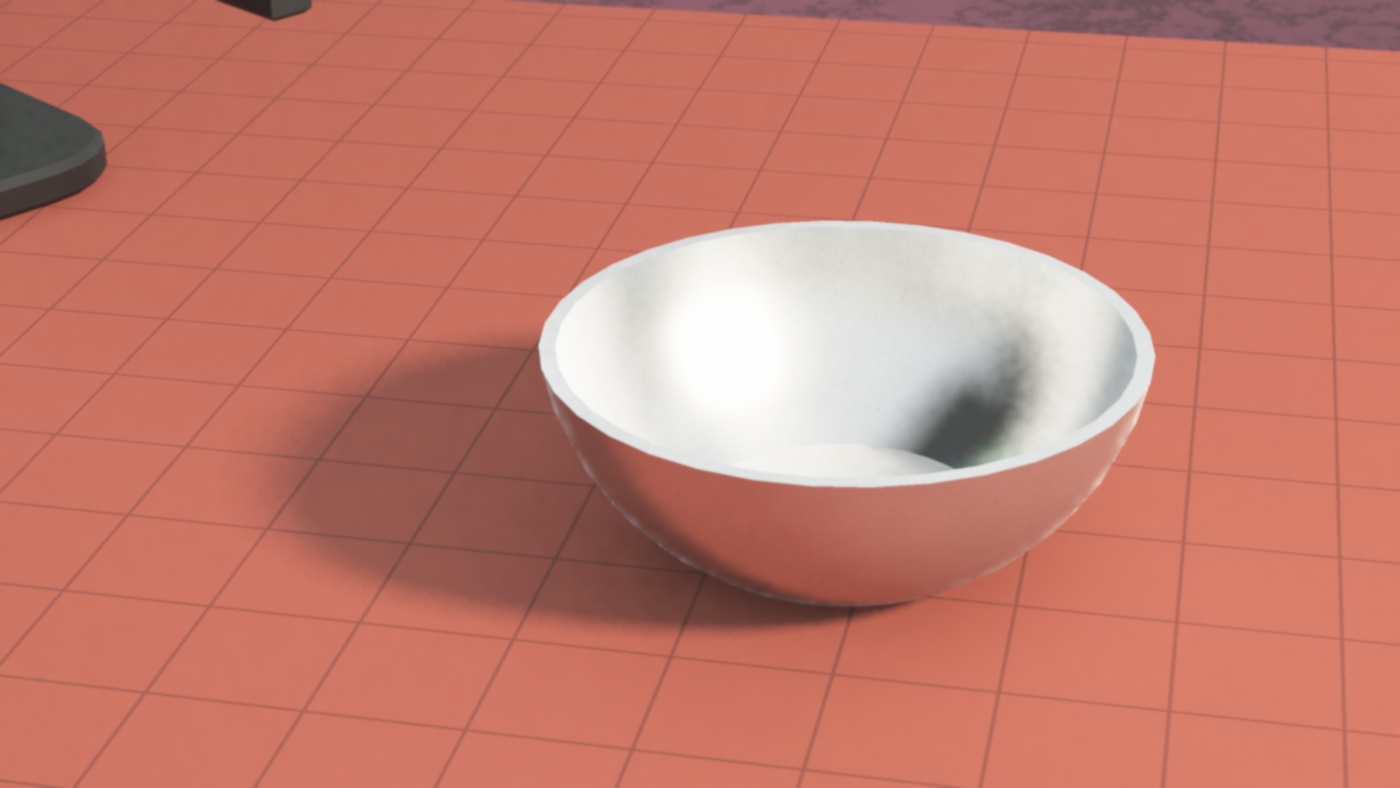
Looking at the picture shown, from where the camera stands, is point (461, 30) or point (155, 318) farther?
point (461, 30)

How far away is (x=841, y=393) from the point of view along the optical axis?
483 millimetres

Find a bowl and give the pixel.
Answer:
(845, 399)

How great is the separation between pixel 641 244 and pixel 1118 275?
0.110 metres

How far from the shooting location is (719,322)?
48.0 cm

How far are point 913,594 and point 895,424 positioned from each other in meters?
0.067

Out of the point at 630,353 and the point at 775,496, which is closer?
the point at 775,496

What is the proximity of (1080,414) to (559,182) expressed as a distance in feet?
0.659

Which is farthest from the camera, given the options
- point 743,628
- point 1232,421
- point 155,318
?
point 155,318

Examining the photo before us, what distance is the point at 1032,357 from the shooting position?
0.468 m

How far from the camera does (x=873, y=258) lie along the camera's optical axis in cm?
48.4

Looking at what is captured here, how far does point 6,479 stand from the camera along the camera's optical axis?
47.9cm

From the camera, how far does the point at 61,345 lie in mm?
533

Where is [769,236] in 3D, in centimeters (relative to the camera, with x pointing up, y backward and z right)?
(3.1, -48.2, 1.4)

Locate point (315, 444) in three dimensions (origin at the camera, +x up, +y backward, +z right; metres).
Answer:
(-0.010, -0.490, -0.076)

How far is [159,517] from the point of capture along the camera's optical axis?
46.5cm

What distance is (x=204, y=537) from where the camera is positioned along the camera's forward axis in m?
0.458

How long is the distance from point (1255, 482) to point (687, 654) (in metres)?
0.123
